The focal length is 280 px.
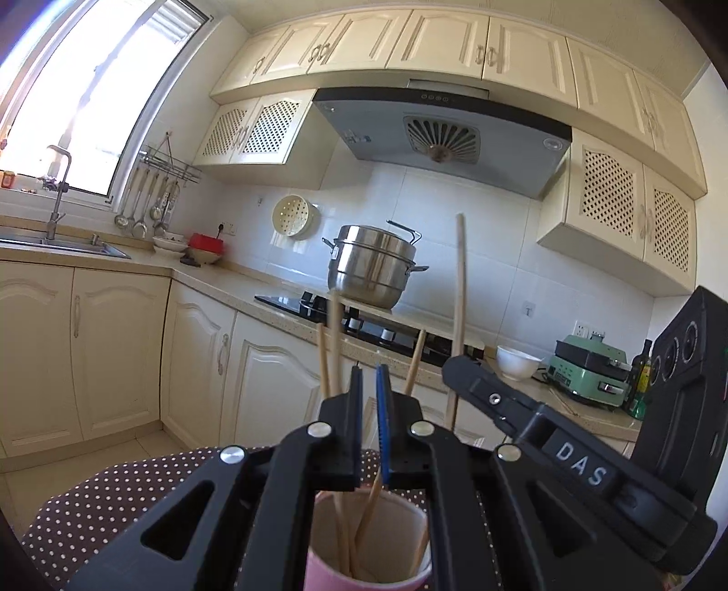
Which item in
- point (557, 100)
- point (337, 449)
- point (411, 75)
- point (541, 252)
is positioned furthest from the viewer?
point (541, 252)

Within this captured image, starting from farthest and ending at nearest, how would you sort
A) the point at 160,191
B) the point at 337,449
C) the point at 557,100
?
the point at 160,191, the point at 557,100, the point at 337,449

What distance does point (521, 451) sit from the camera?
0.066 metres

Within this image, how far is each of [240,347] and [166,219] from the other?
3.549 feet

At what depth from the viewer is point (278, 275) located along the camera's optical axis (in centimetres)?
140.7

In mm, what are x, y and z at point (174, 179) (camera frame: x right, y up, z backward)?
(-1084, 704, -1195)

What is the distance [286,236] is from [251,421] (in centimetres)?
96.0

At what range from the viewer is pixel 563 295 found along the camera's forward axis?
3.223 feet

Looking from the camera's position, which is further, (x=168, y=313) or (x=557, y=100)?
(x=168, y=313)

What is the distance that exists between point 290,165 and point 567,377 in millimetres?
1329

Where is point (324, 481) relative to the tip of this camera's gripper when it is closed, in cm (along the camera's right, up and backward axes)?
(-1.2, -1.5, 6.4)

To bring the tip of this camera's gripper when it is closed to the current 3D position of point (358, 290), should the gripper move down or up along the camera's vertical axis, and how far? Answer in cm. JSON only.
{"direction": "up", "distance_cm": 7.7}

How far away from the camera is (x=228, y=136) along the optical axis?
118.0 centimetres

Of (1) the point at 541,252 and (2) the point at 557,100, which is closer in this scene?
(2) the point at 557,100

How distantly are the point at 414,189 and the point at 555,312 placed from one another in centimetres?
83.4

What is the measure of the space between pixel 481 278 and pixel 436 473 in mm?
1145

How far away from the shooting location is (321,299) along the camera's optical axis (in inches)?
36.86

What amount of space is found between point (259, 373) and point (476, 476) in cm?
78.4

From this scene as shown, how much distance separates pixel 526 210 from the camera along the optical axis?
1033mm

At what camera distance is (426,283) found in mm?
1172

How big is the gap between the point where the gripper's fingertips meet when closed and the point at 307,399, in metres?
0.634

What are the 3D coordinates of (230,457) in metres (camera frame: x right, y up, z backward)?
(-0.038, -0.043, -0.063)

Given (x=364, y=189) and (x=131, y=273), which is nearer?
(x=131, y=273)

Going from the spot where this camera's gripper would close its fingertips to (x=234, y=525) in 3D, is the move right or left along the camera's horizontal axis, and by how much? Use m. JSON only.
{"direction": "left", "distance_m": 0.032}

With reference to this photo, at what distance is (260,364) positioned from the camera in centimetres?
75.2

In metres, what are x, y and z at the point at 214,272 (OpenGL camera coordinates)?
(-0.700, 0.144, -1.155)

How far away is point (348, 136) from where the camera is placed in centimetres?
106.3
